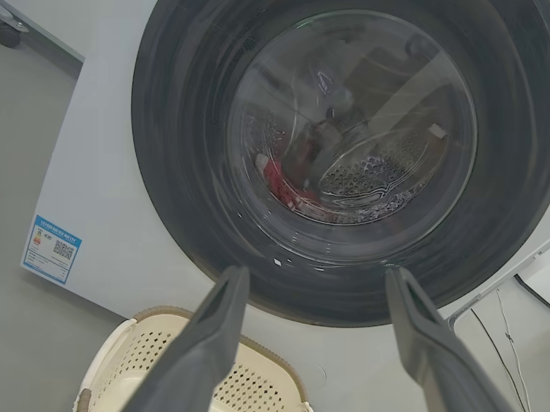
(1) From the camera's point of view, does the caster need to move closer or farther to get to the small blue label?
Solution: Closer.
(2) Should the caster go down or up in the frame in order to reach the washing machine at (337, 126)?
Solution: Down.
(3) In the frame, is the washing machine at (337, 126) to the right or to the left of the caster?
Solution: Right.
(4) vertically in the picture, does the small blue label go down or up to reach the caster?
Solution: Up.
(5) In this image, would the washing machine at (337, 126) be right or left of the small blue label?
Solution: Right.
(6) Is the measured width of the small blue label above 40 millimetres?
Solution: Yep.
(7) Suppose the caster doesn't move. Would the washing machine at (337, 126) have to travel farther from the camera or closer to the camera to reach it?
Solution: Farther.
